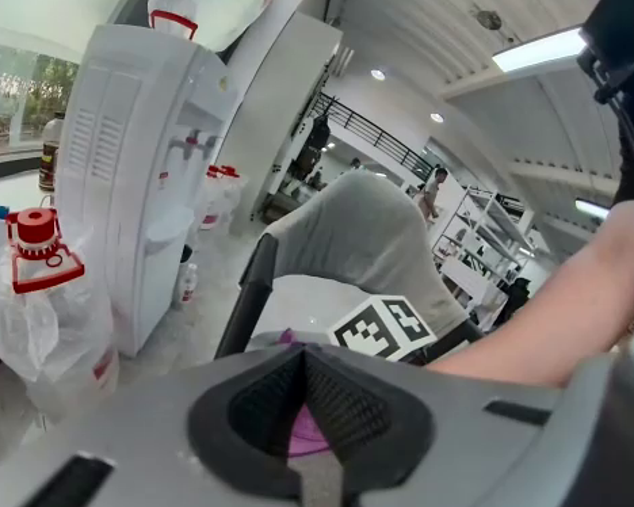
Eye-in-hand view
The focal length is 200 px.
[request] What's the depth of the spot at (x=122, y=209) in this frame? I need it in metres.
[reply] 0.29 metres
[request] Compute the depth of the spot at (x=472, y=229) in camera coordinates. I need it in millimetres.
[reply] 2833 millimetres
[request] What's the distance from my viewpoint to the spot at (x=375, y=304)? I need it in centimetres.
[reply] 20 centimetres
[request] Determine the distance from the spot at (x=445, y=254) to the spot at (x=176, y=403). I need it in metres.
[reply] 3.96 metres
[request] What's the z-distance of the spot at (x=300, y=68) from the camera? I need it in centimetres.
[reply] 118 centimetres
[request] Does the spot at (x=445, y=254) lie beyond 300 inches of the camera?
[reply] No
